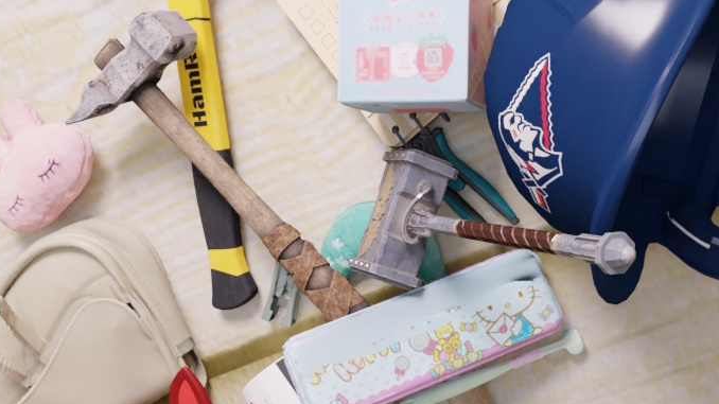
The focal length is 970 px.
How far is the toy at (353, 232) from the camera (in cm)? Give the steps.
Endpoints: (336, 217), (439, 278)
Real size ≈ 9.7 cm
Size in pixels = sqrt((439 - 336)^2 + (278 - 217)^2) = 120 px
Depth = focal length * real size / size in pixels = 970 * 9.7 / 120 = 78.4 cm
